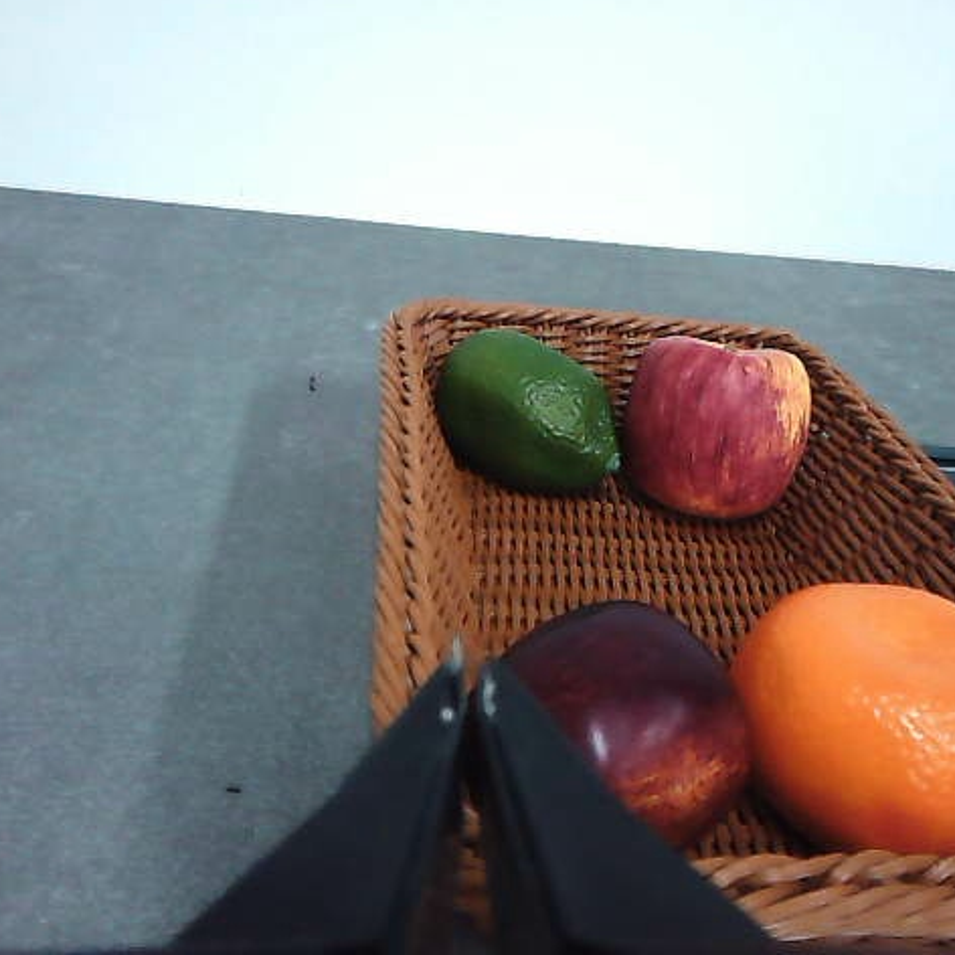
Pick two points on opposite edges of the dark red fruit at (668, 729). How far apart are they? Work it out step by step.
Real size: about 5.6 cm
Edge pixels: (570, 613), (732, 804)
Size in the image = sqrt((732 - 570)^2 + (804 - 613)^2) = 250 px
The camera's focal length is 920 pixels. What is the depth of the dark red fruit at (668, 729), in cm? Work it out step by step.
Distance from the camera = focal length * real size / size in the image = 920 * 5.6 / 250 = 20.6 cm
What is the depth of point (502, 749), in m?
0.099
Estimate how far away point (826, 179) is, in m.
0.732
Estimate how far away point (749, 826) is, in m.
0.246
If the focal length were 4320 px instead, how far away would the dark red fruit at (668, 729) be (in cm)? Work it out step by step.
Distance from the camera = focal length * real size / size in the image = 4320 * 5.6 / 250 = 96.8 cm
